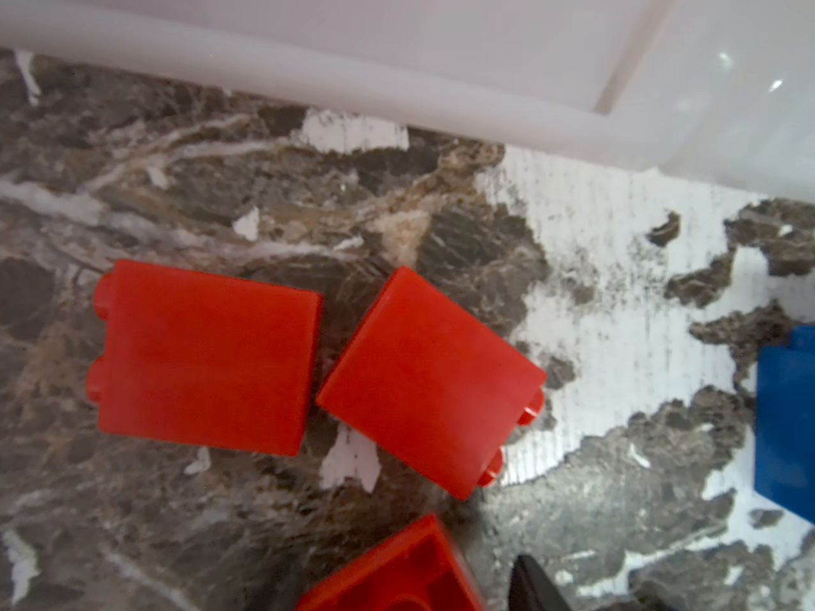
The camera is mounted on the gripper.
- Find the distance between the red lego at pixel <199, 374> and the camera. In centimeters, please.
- It's 8.4cm away.
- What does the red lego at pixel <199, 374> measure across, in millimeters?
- Maybe 39mm.
